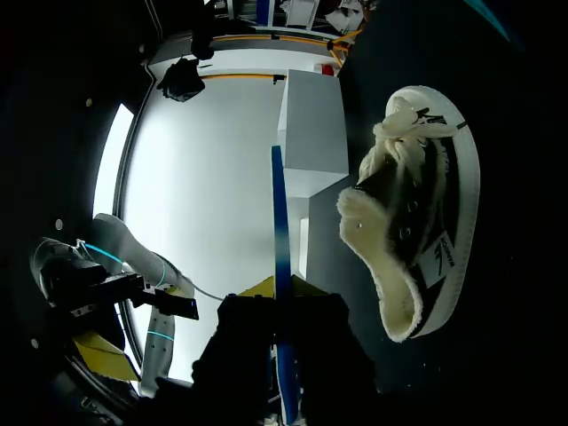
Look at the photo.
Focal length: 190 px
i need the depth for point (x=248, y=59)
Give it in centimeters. 164.8 cm
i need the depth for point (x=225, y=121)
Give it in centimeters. 166.7 cm
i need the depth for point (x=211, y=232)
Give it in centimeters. 158.5 cm
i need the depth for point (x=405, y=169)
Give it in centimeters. 10.6 cm
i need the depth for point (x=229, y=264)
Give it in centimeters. 158.1 cm
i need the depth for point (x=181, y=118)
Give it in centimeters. 162.7 cm
